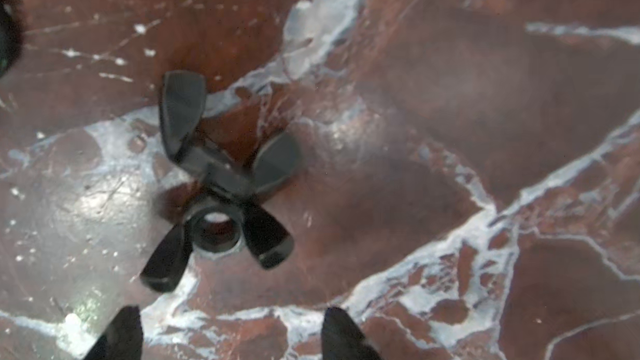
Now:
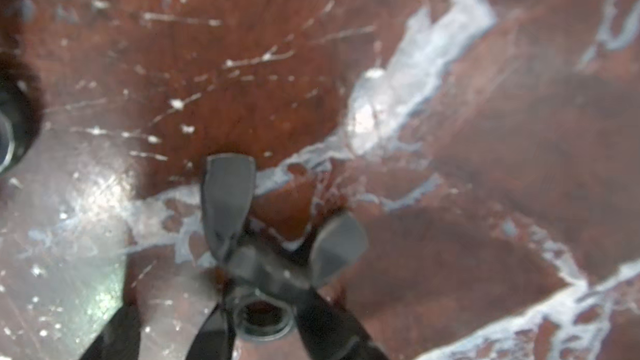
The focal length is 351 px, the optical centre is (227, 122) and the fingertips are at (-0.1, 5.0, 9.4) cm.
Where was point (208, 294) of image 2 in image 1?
[169, 216]
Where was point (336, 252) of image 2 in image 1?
[275, 164]
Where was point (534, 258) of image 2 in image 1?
[448, 182]
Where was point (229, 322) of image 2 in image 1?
[185, 233]
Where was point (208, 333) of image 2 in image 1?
[166, 241]
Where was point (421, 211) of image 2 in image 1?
[350, 135]
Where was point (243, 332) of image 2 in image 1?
[199, 247]
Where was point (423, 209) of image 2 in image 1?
[352, 133]
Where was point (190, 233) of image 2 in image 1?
[153, 153]
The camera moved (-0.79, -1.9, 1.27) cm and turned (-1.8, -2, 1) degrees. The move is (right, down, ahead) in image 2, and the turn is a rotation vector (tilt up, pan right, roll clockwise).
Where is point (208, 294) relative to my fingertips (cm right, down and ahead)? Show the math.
In image 1: (169, 216)
Lens distortion: small
With the camera's turn undone = (169, 216) rotated by (1.8, 2, -1) degrees = (183, 205)
Parallax in y = 205 - 294 = -89 px
Pixels from centre = 205 - 122 = 83 px
Depth = (focal length · move down - pixels from centre · move ahead) / parallax = (351 · (-1.9) - 83 · 1.27) / (-89) = (-666.9 - 105.41) / (-89) = -772.31 / (-89) = 8.7 cm
Right of the camera ≈ -0.5 cm
Down from the camera ≈ 4.0 cm
Offset = (right, down, depth) - fingertips = (-0.5, 4.0, 8.7) - (-0.1, 5.0, 9.4) = (-0.4, -1.0, -0.7) cm
Between the fingers? maybe
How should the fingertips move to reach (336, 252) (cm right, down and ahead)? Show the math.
In image 1: (275, 164)
Lens distortion: small
With the camera's turn undone = (275, 164) rotated by (1.8, 2, -1) degrees = (288, 152)
Parallax in y = 152 - 252 = -100 px
Pixels from centre = 152 - 122 = 30 px
Depth = (focal length · move down - pixels from centre · move ahead) / parallax = (351 · (-1.9) - 30 · 1.27) / (-100) = (-666.9 - 38.1) / (-100) = -705 / (-100) = 7.0 cm
Right of the camera ≈ 2.2 cm
Down from the camera ≈ 2.4 cm
Offset = (right, down, depth) - fingertips = (2.2, 2.4, 7.0) - (-0.1, 5.0, 9.4) = (2.3, -2.6, -2.4) cm
Between the fingers? no
